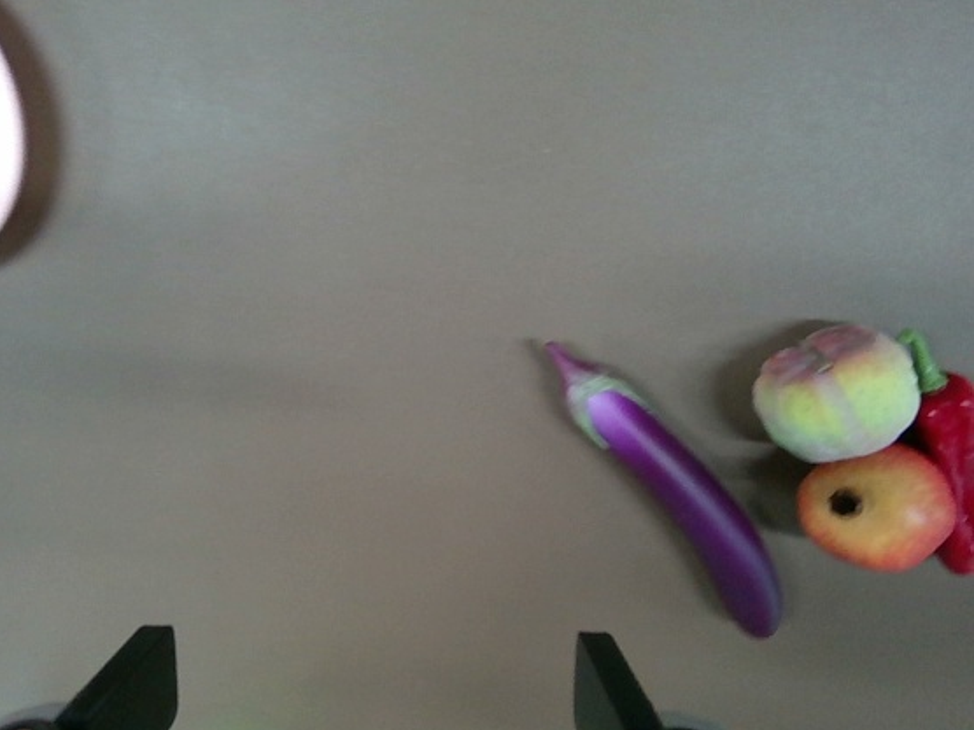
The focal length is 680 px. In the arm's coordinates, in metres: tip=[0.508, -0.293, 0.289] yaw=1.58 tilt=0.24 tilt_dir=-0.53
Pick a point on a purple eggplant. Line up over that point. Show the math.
Purple eggplant: pixel (614, 415)
Spot straight below the gripper: (458, 376)
Error right in the picture ≈ 0.096 m
Error up in the picture ≈ -0.015 m
Picture right, in the arm's axes = (cos(yaw), sin(yaw)) = (cos(1.58), sin(1.58)) = (-0.009, 1.000)
Picture up, in the arm's axes = (-sin(yaw), cos(yaw)) = (-1.000, -0.009)
Move = error right × picture right + error up × picture up = 0.096 × (-0.009, 1.000) + (-0.015) × (-1.000, -0.009) = (0.014, 0.096) m
New position = tip + move = (0.508, -0.293) + (0.014, 0.096) = (0.522, -0.197) m
Distance to move = √(0.014² + 0.096²) = 0.097 m
Lined up already (within 0.02 m)? 0.097 ≥ 0.02, so no
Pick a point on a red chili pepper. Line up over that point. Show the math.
Red chili pepper: pixel (945, 422)
Spot straight below the gripper: (458, 376)
Error right in the picture ≈ 0.270 m
Error up in the picture ≈ -0.010 m
Picture right, in the arm's axes = (cos(yaw), sin(yaw)) = (cos(1.58), sin(1.58)) = (-0.009, 1.000)
Picture up, in the arm's axes = (-sin(yaw), cos(yaw)) = (-1.000, -0.009)
Move = error right × picture right + error up × picture up = 0.270 × (-0.009, 1.000) + (-0.010) × (-1.000, -0.009) = (0.008, 0.270) m
New position = tip + move = (0.508, -0.293) + (0.008, 0.270) = (0.516, -0.023) m
Distance to move = √(0.008² + 0.270²) = 0.270 m
Lined up already (within 0.02 m)? 0.270 ≥ 0.02, so no
